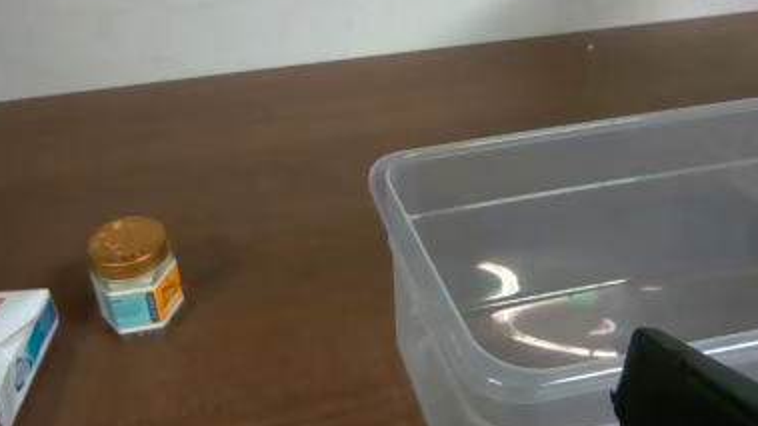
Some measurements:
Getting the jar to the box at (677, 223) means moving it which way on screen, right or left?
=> Right.
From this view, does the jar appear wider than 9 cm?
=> No.
